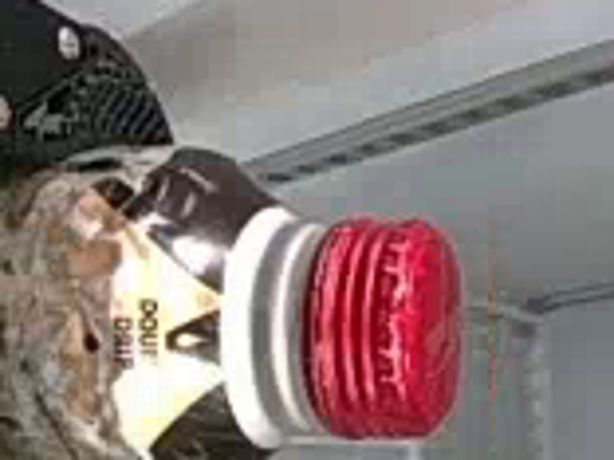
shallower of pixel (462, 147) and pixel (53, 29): pixel (53, 29)
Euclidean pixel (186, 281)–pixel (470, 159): 20.0 centimeters
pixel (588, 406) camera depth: 53.0 centimeters
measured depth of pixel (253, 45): 25.1 centimeters
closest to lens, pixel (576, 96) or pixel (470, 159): pixel (576, 96)
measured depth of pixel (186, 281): 13.1 centimeters
